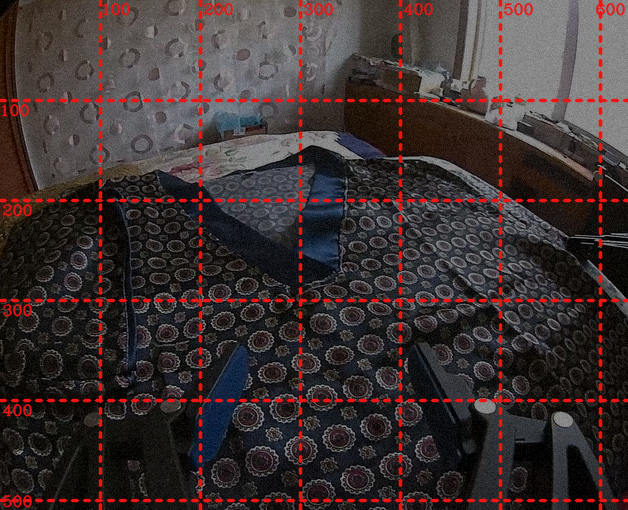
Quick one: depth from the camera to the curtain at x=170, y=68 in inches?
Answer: 54.4 inches
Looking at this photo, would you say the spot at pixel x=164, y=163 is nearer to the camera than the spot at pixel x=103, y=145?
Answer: yes
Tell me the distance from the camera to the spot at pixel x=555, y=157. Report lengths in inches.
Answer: 33.3 inches
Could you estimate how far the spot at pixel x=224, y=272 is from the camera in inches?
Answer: 8.2 inches
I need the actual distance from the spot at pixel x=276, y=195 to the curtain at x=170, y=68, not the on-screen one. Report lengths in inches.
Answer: 69.8 inches
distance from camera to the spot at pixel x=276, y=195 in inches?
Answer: 11.9 inches
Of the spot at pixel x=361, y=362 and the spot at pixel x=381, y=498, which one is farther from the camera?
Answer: the spot at pixel x=361, y=362
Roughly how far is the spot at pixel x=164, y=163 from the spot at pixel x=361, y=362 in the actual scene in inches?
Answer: 48.8 inches
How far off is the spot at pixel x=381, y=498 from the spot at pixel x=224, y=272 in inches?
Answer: 7.0 inches
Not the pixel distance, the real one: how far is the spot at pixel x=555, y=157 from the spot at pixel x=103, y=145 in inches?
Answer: 96.6 inches
